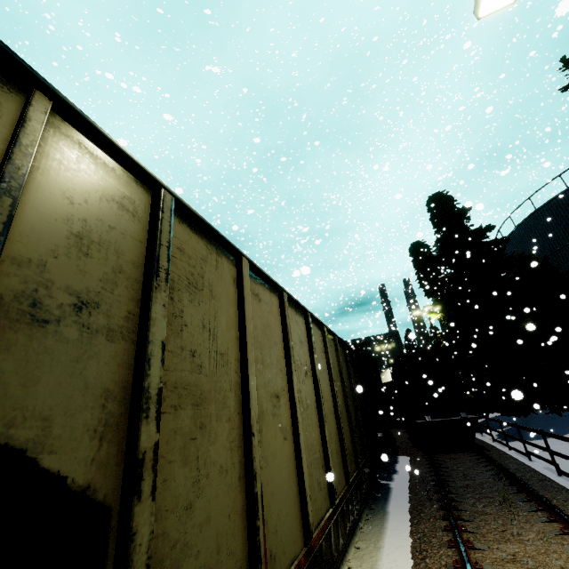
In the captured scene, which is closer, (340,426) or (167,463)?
(167,463)

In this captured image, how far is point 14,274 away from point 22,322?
196 millimetres

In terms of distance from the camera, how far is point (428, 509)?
7445 millimetres

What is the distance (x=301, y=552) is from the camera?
2805 millimetres

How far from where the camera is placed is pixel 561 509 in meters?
6.45

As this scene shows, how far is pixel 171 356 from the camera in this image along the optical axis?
182 centimetres

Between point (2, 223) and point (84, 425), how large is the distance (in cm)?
89

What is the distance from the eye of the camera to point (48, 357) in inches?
46.4

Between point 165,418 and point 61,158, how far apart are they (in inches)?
59.3

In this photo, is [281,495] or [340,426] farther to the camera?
[340,426]

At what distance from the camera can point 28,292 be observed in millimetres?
1167

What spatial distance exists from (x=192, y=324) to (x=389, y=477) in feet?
39.8

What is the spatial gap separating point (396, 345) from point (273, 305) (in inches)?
2471

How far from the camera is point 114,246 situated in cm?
162

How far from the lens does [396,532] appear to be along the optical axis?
254 inches

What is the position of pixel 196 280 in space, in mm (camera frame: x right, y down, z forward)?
(-703, -32, 2283)

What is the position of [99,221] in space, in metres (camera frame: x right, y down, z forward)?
(-1.02, -0.35, 1.57)

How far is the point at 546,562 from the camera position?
473 centimetres

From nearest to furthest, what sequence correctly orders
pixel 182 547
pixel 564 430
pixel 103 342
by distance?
1. pixel 103 342
2. pixel 182 547
3. pixel 564 430

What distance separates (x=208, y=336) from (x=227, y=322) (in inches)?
13.0

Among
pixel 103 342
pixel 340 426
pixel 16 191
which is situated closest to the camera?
pixel 16 191

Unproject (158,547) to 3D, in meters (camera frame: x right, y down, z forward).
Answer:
(-0.63, 1.32, 1.43)

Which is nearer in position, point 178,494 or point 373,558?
point 178,494
